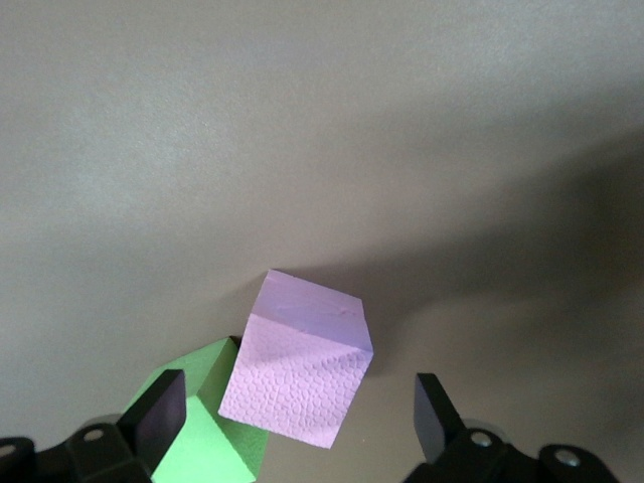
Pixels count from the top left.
Aligning with the pink cube located at (x=296, y=369). Lateral correction? Vertical correction? In centimetres, please.
=> 0.3 centimetres left, 0.3 centimetres up
Suppose you drive the end effector forward by 0.7 centimetres. Would you still come up short of the pink cube located at (x=296, y=369)?
=> Yes
